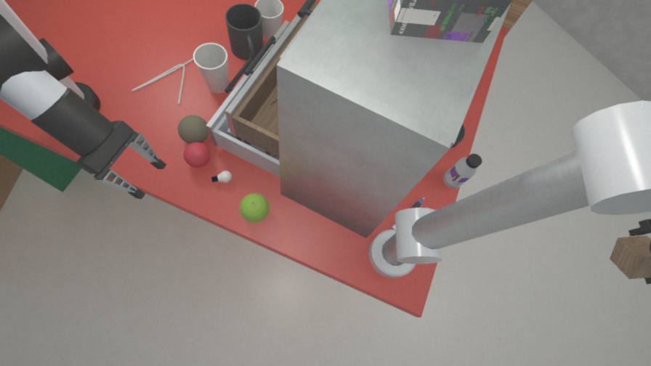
From the point at (345,194) to the mug near (246,37) it is 48.8 cm.
In the comparison between the point at (70,83) and the cup near (270,11), the closer to the camera is the point at (70,83).
The distance between the lens and the point at (627,258) is 72.9 cm.
